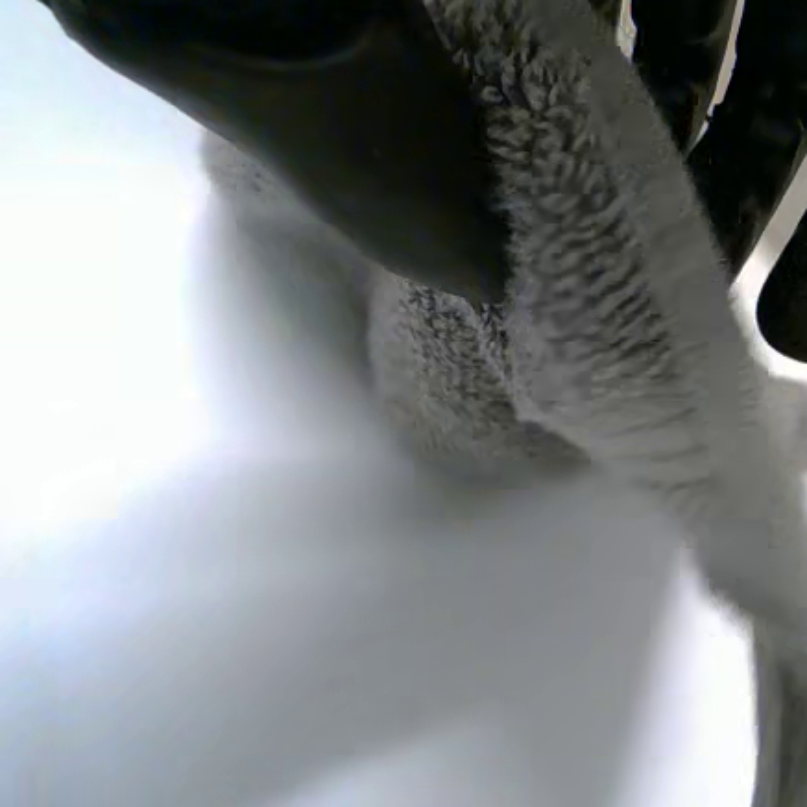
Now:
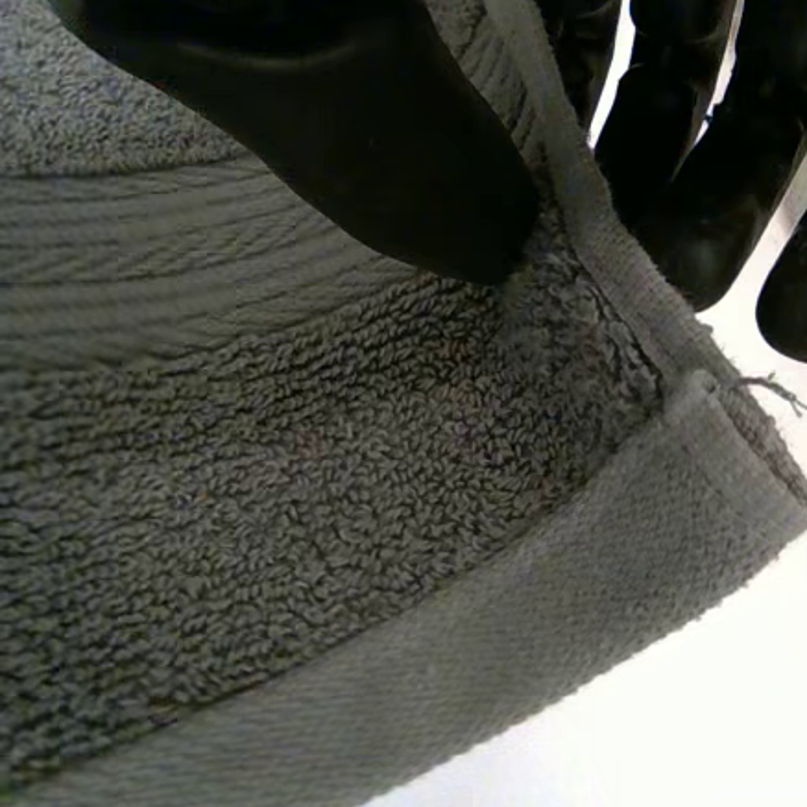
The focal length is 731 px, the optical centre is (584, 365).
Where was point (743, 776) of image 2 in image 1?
out of view
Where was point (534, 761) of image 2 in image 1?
out of view
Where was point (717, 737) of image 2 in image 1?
out of view
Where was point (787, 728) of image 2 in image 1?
out of view
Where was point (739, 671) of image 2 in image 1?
out of view
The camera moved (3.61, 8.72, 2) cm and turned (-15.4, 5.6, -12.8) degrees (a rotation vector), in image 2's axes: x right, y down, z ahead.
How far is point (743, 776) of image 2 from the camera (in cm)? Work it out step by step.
Same point in image 1: out of view, so can't triangulate
Depth ≈ 36.6 cm
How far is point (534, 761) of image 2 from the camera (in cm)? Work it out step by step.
Same point in image 1: out of view, so can't triangulate
Depth ≈ 29.0 cm
